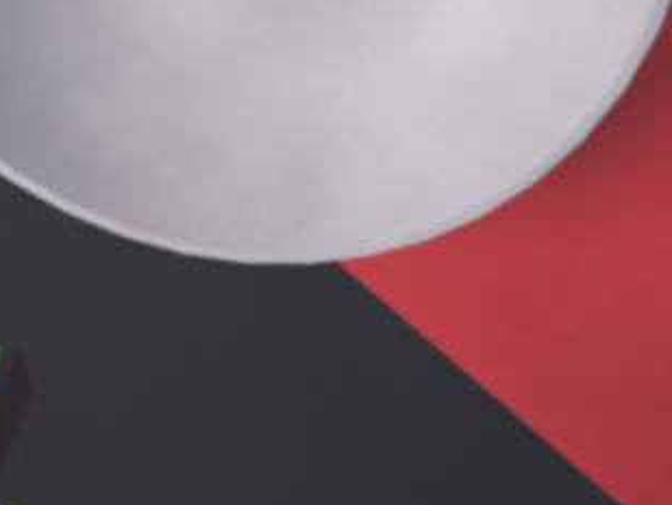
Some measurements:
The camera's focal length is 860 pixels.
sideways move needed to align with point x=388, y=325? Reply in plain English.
It comes to 0.011m left.

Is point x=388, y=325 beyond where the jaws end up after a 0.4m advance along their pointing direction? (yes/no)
no

